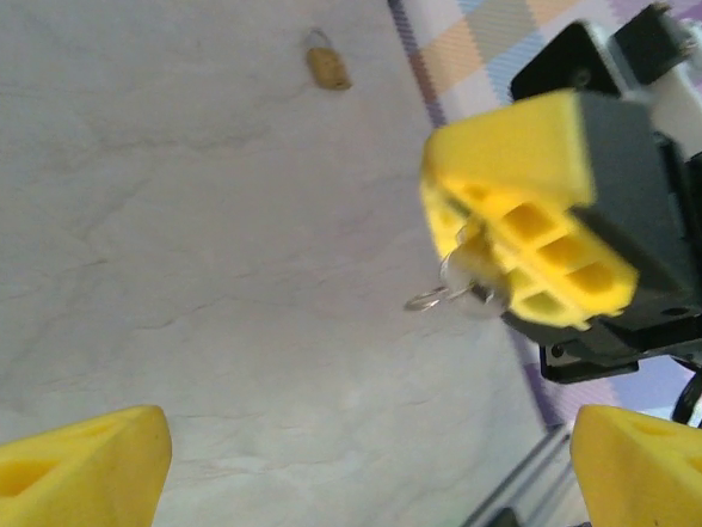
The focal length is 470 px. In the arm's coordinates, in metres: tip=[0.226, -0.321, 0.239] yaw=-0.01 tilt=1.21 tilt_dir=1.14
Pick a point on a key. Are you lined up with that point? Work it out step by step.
Key: pixel (467, 287)
Where the gripper would land if lowered vertically: (34, 505)
Error right in the image ≈ 0.024 m
Error up in the image ≈ 0.036 m
Image right, in the arm's axes = (cos(yaw), sin(yaw)) = (cos(-0.01), sin(-0.01)) = (1.000, -0.010)
Image up, in the arm's axes = (-sin(yaw), cos(yaw)) = (0.010, 1.000)
Move = error right × image right + error up × image up = 0.024 × (1.000, -0.010) + 0.036 × (0.010, 1.000) = (0.024, 0.036) m
Target = tip + move = (0.226, -0.321) + (0.024, 0.036) = (0.250, -0.285) m
Distance to move = √(0.024² + 0.036²) = 0.043 m
Lined up (within 0.02 m)? 0.043 ≥ 0.02, so no
